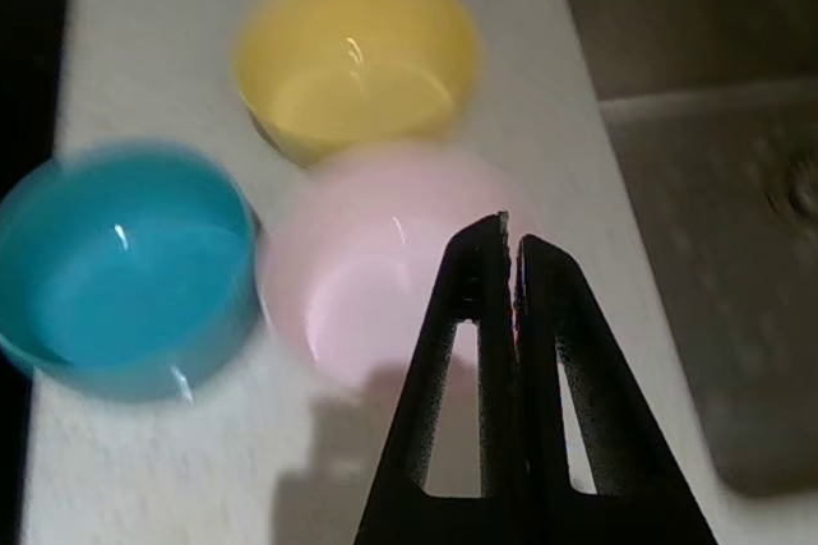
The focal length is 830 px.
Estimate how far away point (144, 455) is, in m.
0.341
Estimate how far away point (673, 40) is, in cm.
65.6
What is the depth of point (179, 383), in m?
0.337
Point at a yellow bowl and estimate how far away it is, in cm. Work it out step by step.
Position in the image: (355, 52)
Endpoints: (235, 78), (476, 33)
Span in pixels = sqrt((476 - 235)^2 + (78 - 33)^2) = 245 px
Physical span ≈ 12.0 cm
Distance = focal length * physical span / span in pixels = 830 * 12.0 / 245 = 40.7 cm
